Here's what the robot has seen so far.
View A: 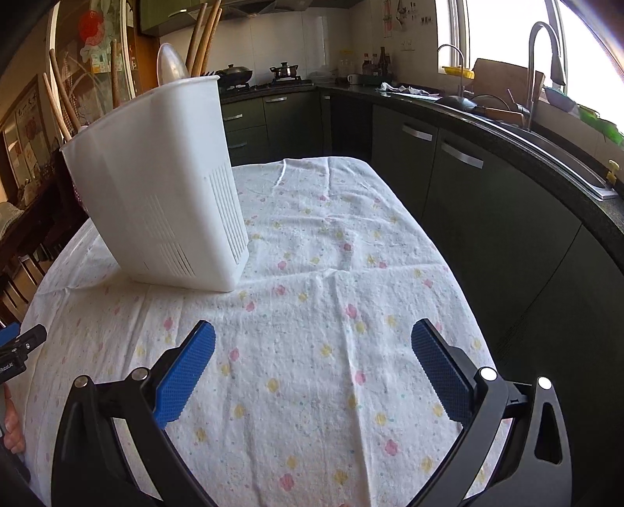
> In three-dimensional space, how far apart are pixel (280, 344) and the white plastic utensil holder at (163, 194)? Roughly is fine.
12 cm.
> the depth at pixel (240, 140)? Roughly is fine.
156 cm.
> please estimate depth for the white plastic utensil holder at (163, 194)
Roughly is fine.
12 cm.
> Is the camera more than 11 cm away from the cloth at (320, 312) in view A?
Yes.
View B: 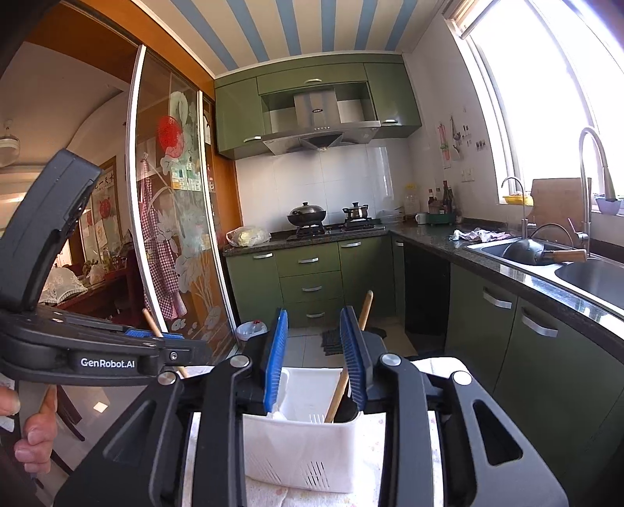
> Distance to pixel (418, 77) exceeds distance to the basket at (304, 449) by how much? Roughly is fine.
134 cm.
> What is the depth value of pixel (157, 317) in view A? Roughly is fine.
17 cm.
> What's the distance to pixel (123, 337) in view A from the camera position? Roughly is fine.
15 cm.
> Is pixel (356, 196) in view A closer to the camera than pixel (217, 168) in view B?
Yes.
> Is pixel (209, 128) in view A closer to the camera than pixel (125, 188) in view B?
Yes.
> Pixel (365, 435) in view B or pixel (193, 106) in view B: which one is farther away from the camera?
Pixel (193, 106) in view B.
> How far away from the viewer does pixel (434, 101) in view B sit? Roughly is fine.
142 cm.
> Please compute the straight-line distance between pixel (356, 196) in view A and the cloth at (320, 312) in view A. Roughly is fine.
17 cm.
